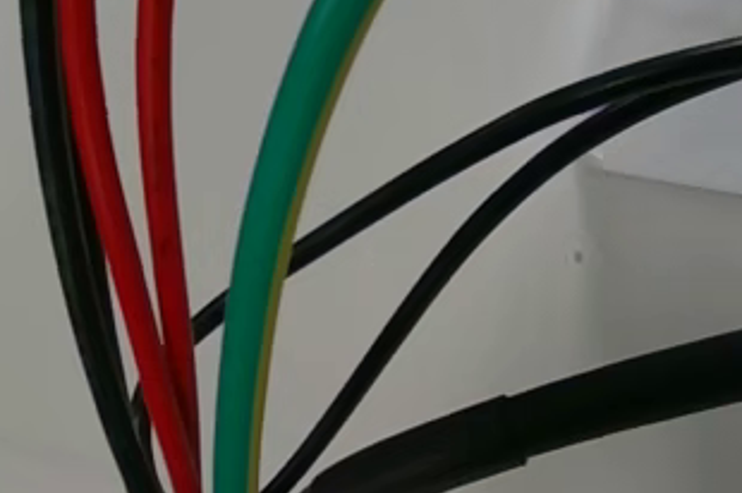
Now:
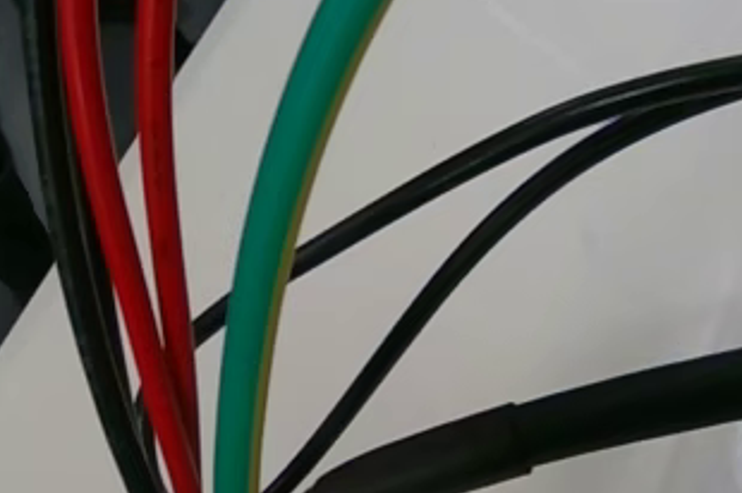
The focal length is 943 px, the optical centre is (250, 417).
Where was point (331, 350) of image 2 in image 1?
[222, 22]
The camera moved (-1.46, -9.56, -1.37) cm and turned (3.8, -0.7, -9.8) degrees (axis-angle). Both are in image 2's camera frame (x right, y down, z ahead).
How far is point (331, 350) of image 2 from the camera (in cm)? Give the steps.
In image 1: (222, 22)
Lens distortion: small
With the camera's turn undone = (222, 22) rotated by (-3.8, 0.7, 9.8) degrees = (295, 95)
Shift in y = 95 - 350 = -255 px
Pixels from centre = 95 - 417 = -322 px
Depth = (focal length × move down - pixels from centre × move ahead) / shift = (943 × (-9.56) - (-322) × (-1.37)) / (-255) = (-9015.08 - 441.14) / (-255) = -9456.22 / (-255) = 37.1 cm
